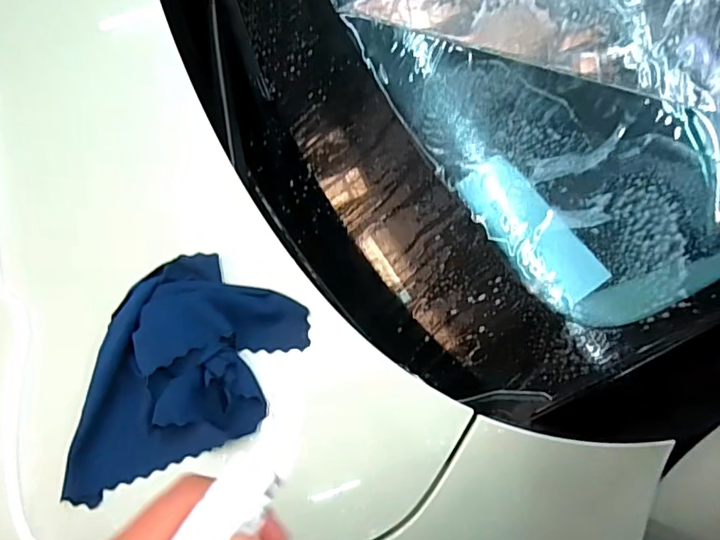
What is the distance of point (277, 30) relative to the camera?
1.883 feet

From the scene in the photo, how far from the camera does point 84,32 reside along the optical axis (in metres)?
1.99

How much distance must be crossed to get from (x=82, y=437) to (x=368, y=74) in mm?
401

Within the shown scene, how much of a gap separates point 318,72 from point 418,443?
1.202ft

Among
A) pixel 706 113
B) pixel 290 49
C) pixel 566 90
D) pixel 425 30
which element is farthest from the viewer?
pixel 290 49

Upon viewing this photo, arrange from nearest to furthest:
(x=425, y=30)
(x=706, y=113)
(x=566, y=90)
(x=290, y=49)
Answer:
(x=706, y=113) → (x=566, y=90) → (x=425, y=30) → (x=290, y=49)

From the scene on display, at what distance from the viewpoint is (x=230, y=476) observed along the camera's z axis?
0.20 meters

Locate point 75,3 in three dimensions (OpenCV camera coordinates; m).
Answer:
(-1.013, -0.950, 1.897)

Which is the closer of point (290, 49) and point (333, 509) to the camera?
point (333, 509)

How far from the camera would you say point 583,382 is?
0.41 metres

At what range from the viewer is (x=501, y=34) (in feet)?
1.42

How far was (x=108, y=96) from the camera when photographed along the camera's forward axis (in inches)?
80.79

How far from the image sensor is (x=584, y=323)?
1.339 ft

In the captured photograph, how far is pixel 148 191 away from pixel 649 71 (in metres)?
2.07

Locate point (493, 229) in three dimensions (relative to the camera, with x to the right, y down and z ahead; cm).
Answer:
(10.9, -3.3, 43.8)

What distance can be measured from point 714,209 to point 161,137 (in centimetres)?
211.3

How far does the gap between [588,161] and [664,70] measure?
0.07 meters

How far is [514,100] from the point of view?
0.43 m

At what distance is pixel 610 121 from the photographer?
0.40 m

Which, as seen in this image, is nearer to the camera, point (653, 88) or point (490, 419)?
point (653, 88)

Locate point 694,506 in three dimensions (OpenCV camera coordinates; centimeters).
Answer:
(36.9, 26.1, 59.5)

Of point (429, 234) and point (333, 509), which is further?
point (429, 234)

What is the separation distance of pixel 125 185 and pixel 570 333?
205.0 cm
